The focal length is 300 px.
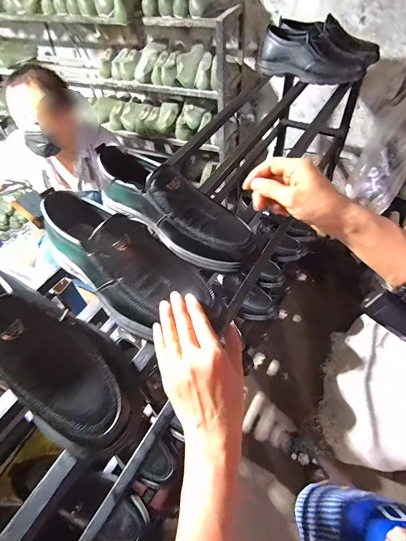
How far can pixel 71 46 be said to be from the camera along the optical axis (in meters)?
1.527

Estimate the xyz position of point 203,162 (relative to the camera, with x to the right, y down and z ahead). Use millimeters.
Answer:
(4, -570, 1602)

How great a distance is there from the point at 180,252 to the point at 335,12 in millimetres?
1029

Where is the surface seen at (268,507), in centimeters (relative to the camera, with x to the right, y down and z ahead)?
(22.6, 81.9, 104.9)

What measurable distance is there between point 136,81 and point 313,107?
0.719m

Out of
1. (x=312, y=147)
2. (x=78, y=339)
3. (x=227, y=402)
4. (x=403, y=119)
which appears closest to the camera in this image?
(x=227, y=402)

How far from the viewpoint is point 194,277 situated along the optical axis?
36.3cm

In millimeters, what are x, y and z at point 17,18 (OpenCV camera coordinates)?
(-734, -996, 1198)

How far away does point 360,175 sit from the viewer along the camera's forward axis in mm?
1172

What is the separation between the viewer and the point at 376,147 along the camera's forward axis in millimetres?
1097

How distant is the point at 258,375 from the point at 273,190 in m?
1.121

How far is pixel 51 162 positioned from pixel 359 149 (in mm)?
1197

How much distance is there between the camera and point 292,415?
48.56 inches

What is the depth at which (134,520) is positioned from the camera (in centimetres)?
58.7

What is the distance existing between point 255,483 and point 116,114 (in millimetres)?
1628

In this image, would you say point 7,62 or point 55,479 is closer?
point 55,479

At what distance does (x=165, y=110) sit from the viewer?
52.21 inches

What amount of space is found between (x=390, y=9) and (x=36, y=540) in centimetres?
153.5

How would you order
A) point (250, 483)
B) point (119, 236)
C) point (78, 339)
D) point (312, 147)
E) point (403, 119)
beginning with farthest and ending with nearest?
1. point (312, 147)
2. point (250, 483)
3. point (403, 119)
4. point (119, 236)
5. point (78, 339)

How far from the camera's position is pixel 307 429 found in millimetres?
1195

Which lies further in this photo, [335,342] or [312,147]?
[312,147]

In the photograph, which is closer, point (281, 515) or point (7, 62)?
point (281, 515)

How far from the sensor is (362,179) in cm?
117.0
